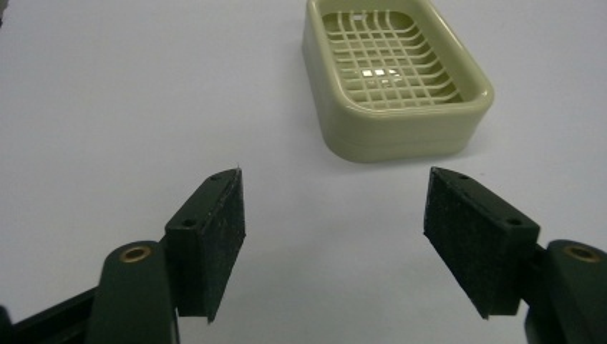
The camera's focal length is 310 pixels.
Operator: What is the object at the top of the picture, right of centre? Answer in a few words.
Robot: A pale green dish with a grid bottom
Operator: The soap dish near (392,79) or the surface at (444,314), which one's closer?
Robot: the surface at (444,314)
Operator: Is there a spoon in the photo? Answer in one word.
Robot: No
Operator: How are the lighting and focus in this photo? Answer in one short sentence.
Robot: The lighting is soft and a little dim, and the picture is slightly soft but clear enough to see.
